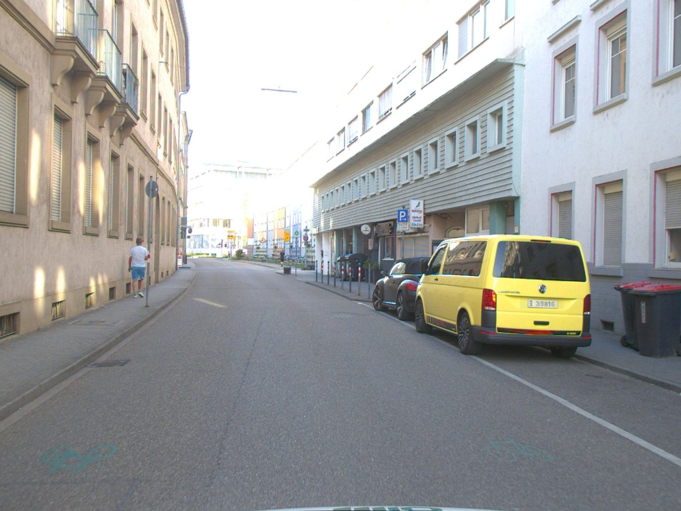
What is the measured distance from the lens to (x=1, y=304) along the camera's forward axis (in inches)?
410

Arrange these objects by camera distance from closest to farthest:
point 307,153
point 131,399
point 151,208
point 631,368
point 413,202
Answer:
point 131,399, point 631,368, point 413,202, point 151,208, point 307,153

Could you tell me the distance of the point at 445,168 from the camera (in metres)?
23.6

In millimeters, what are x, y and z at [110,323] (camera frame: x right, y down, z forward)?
(-4562, 1284, 13698)

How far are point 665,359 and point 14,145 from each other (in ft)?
35.4

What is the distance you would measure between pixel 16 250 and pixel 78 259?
401cm

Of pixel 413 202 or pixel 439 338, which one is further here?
pixel 413 202

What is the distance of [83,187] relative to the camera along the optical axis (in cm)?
1528

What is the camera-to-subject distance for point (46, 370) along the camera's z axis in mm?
8451

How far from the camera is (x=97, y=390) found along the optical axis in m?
7.86

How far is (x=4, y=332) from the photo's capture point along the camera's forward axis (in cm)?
1093

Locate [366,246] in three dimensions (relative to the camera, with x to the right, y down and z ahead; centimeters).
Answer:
(142, -47, 3693)

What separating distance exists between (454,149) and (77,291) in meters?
13.3

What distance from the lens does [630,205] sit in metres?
12.8

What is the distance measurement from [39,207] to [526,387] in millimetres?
8699

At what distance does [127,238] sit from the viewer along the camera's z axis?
21.2 metres

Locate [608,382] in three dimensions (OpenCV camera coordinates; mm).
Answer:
(3497, 1581, 8926)

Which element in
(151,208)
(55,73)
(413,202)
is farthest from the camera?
(151,208)

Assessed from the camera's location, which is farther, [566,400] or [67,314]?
[67,314]

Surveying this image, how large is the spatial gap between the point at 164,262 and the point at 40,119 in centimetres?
2305

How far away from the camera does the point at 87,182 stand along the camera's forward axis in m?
16.0

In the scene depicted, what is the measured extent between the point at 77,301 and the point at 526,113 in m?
11.9

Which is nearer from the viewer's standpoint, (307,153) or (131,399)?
(131,399)
